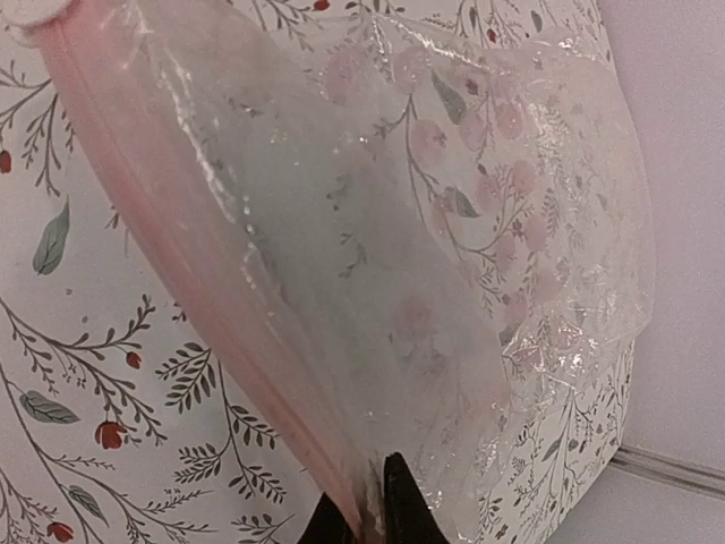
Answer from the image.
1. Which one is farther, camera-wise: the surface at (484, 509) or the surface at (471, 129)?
surface at (484, 509)
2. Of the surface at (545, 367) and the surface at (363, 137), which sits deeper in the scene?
surface at (545, 367)
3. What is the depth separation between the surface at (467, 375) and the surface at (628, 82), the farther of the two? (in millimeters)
157
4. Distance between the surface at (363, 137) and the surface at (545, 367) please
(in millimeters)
225
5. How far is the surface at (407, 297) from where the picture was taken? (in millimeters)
191
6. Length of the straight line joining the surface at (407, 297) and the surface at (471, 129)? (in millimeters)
108
